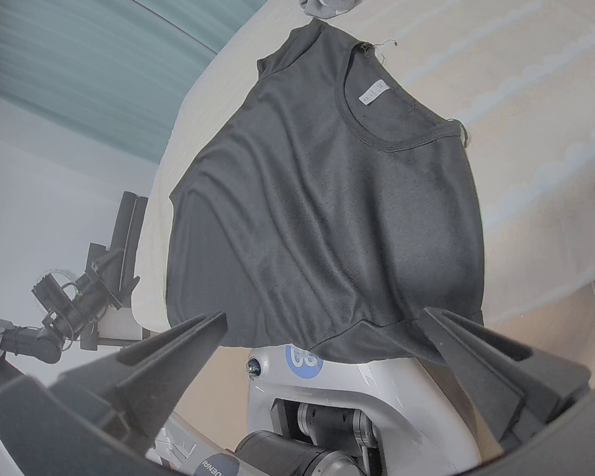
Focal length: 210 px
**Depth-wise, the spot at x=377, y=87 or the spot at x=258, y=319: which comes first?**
the spot at x=377, y=87

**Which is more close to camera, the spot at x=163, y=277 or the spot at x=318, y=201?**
the spot at x=318, y=201

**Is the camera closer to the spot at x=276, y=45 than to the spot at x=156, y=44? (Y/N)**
Y

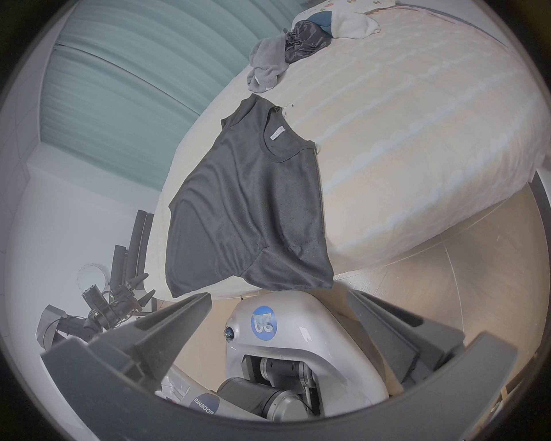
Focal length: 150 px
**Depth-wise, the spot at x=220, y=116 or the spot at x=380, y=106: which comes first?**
the spot at x=380, y=106

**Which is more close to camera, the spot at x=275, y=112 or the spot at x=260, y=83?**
the spot at x=275, y=112

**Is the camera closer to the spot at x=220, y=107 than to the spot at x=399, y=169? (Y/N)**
N

